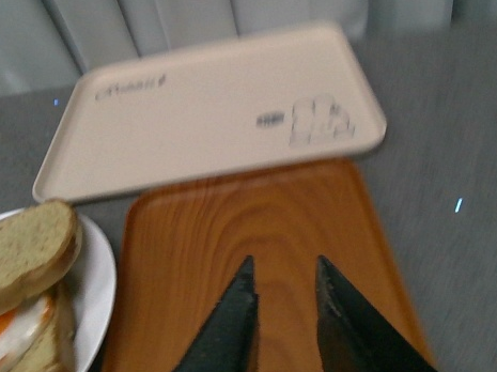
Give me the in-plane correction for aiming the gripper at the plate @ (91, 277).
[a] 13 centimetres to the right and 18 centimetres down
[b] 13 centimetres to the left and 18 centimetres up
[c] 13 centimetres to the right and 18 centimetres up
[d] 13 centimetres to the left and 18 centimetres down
[d] 13 centimetres to the left and 18 centimetres down
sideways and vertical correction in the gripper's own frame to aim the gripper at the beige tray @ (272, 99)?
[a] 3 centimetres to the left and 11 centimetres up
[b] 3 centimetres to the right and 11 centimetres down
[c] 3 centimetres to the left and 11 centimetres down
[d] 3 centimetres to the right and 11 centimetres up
[b] 3 centimetres to the right and 11 centimetres down
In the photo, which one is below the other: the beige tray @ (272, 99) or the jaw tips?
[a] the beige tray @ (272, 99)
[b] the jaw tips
[b] the jaw tips
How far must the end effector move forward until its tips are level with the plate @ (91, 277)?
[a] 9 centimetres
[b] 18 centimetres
[b] 18 centimetres
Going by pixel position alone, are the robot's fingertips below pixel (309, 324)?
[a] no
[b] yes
[a] no
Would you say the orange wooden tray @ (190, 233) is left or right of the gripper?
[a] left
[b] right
[a] left
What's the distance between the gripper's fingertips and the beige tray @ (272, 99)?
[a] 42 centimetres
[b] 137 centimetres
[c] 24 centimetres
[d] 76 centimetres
[a] 42 centimetres
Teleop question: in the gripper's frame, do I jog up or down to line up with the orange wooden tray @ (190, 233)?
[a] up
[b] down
[b] down
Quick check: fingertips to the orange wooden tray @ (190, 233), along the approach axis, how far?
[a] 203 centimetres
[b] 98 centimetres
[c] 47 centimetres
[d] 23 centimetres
[d] 23 centimetres
